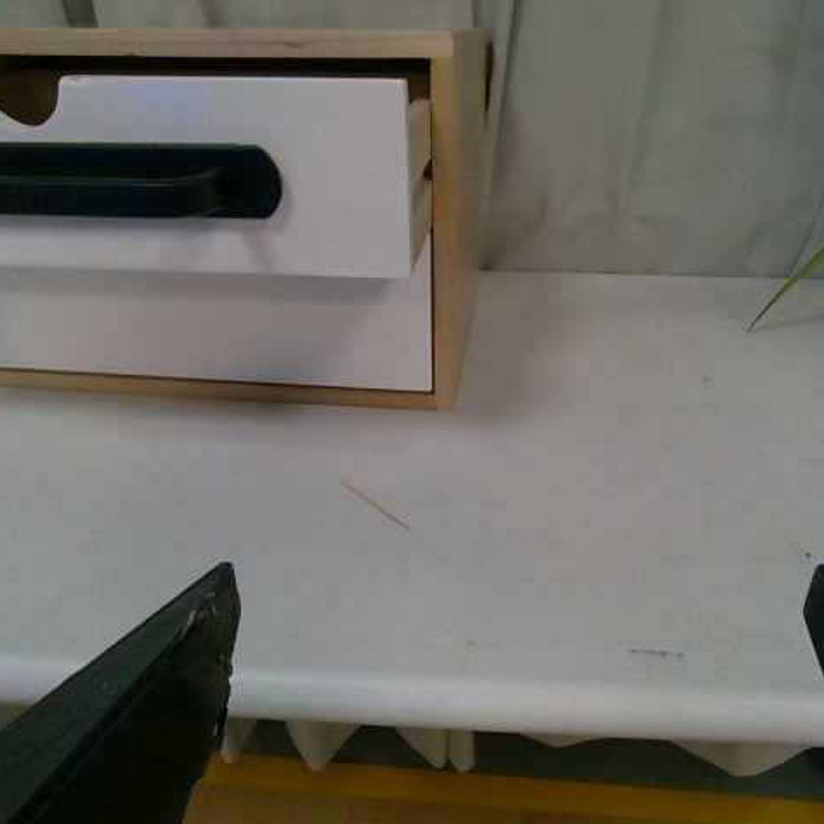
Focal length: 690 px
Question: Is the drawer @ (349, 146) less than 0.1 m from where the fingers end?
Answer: nope

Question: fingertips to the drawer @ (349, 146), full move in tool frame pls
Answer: 0.049 m left, 0.029 m up and 0.213 m forward

